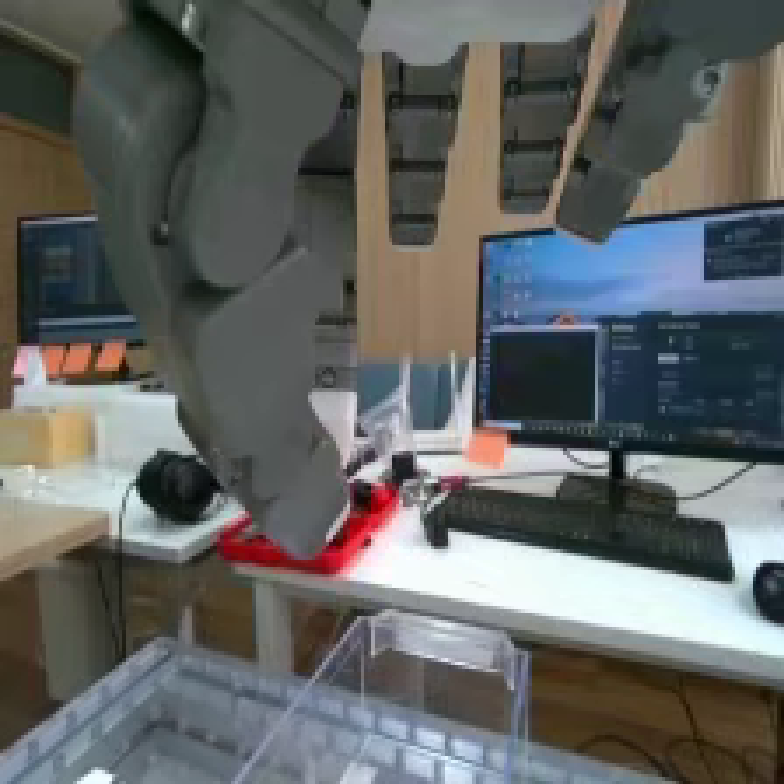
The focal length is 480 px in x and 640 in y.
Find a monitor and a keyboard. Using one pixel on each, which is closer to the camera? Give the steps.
Monitor: pixel (68, 288), depth ≈ 154.9 cm
Keyboard: pixel (680, 544), depth ≈ 68.2 cm
Compare the depths: 68.2 < 154.9
Answer: keyboard
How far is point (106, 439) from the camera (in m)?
1.26
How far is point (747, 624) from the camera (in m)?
0.53
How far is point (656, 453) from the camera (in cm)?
84.1
